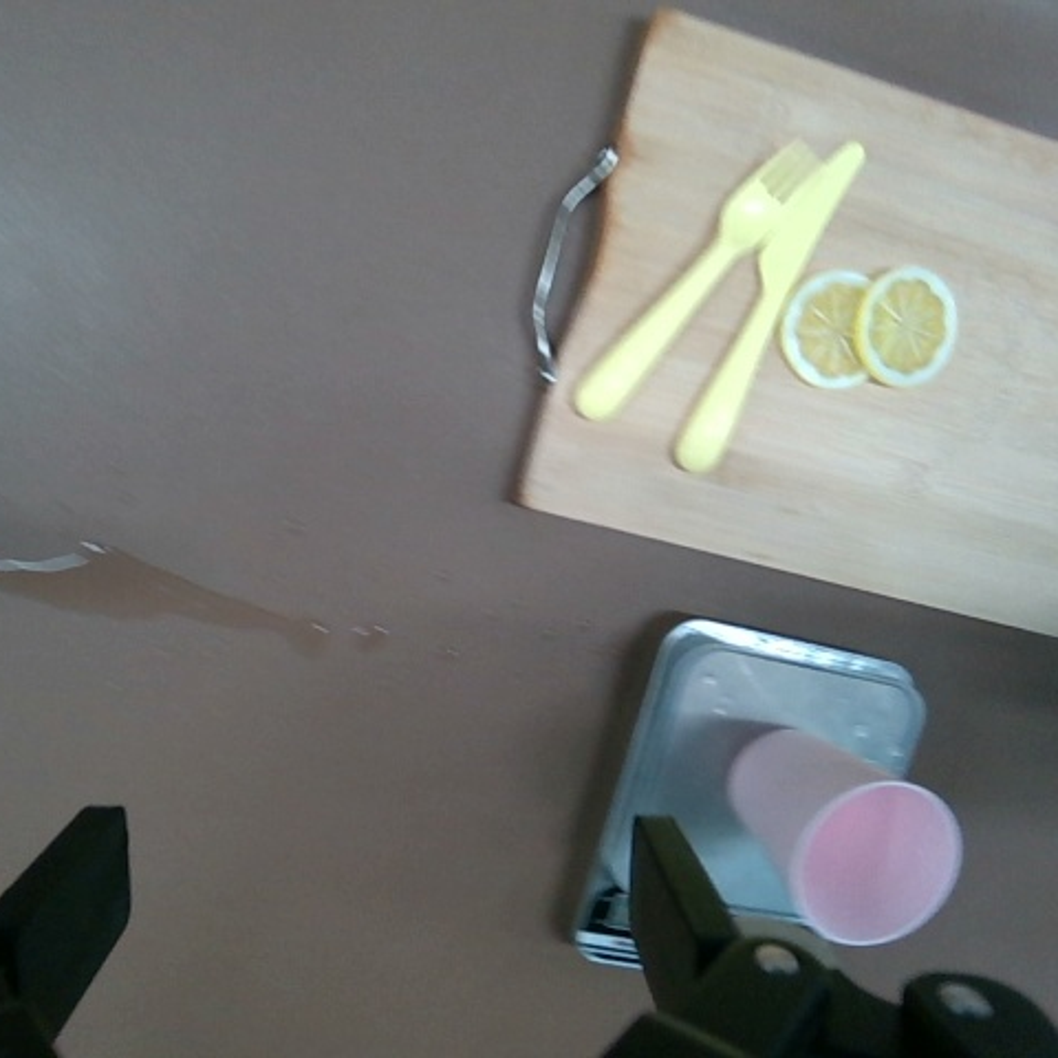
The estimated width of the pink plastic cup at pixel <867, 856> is 2.8 inches.
